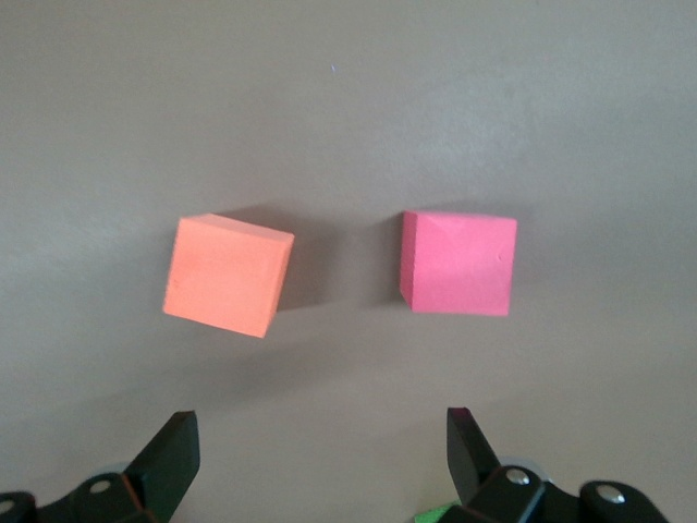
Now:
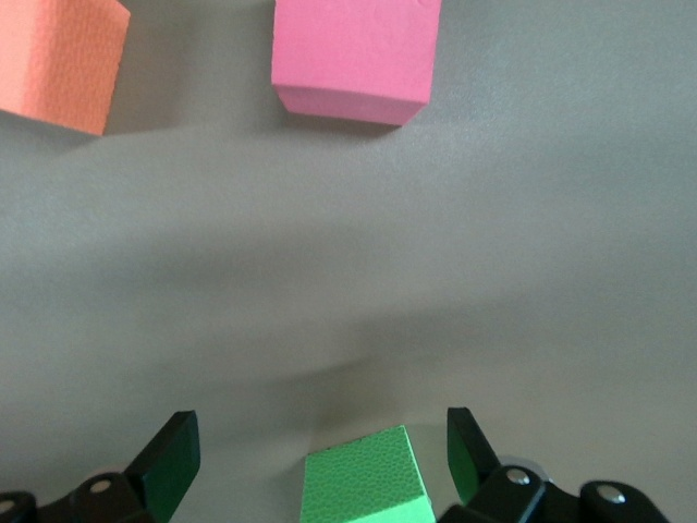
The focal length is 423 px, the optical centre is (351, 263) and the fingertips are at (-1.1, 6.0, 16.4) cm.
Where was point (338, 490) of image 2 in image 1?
out of view
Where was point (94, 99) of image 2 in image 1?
[278, 298]
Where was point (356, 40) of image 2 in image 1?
[462, 283]
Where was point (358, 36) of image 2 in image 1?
[463, 281]
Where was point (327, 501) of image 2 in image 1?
out of view
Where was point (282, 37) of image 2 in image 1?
[418, 285]
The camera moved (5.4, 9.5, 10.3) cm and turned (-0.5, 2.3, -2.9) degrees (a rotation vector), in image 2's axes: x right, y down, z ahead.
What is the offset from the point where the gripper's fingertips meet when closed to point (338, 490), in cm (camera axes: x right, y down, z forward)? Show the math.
Match in image 1: out of view, so can't triangulate
Depth by eye ≈ 20.8 cm
Right of the camera = (x - centre x) · depth / focal length = (338 - 351) · 20.8 / 423 = -0.6 cm
Down from the camera = (y - centre y) · depth / focal length = (490 - 263) · 20.8 / 423 = 11.2 cm
Offset = (right, down, depth) - fingertips = (-0.6, 11.2, 20.8) - (-1.1, 6.0, 16.4) = (0.5, 5.2, 4.4) cm
Between the fingers? no
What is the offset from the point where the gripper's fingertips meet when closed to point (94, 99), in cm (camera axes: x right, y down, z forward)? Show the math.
Match in image 1: (278, 298)
Lens distortion: small
With the camera's turn undone = (278, 298) rotated by (0.5, -2.3, 2.9) degrees = (259, 290)
Disparity in y = 290 - 99 = 191 px
Pixels from centre = 290 - 263 = 27 px
Depth = (focal length · move down - pixels from centre · move ahead) / disparity = (423 · 9.5 - 27 · 10.3) / 191 = (4018.5 - 278.1) / 191 = 3740.4 / 191 = 19.6 cm
Right of the camera ≈ -12.1 cm
Down from the camera ≈ -7.7 cm
Offset = (right, down, depth) - fingertips = (-12.1, -7.7, 19.6) - (-1.1, 6.0, 16.4) = (-11.0, -13.7, 3.2) cm
Between the fingers? no
